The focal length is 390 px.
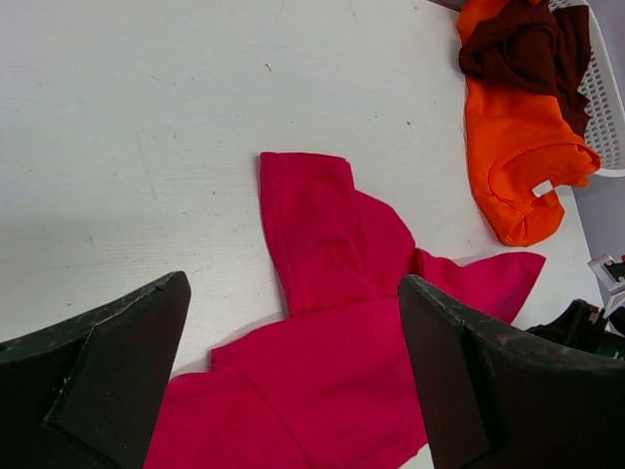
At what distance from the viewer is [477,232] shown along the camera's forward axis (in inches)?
21.55

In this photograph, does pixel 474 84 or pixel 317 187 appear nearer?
pixel 317 187

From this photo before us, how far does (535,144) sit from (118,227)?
551 mm

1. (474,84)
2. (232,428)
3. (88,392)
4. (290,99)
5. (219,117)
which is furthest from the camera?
(474,84)

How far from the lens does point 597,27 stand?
0.707m

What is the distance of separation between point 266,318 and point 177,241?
4.26 inches

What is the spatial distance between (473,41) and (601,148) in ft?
1.063

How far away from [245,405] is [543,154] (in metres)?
0.522

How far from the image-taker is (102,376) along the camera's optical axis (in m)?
0.089

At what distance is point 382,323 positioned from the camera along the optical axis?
1.266 ft

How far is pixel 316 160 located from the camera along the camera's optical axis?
412 millimetres

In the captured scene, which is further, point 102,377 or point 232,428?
point 232,428

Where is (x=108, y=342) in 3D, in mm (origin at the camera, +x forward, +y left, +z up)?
(91, 49, -26)

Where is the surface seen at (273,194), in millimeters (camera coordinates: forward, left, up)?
(387, 39, 40)

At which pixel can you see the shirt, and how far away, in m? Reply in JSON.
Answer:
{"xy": [293, 334], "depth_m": 0.351}

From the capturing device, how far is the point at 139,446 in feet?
0.355

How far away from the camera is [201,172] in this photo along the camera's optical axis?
1.193 ft

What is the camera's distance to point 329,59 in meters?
0.475
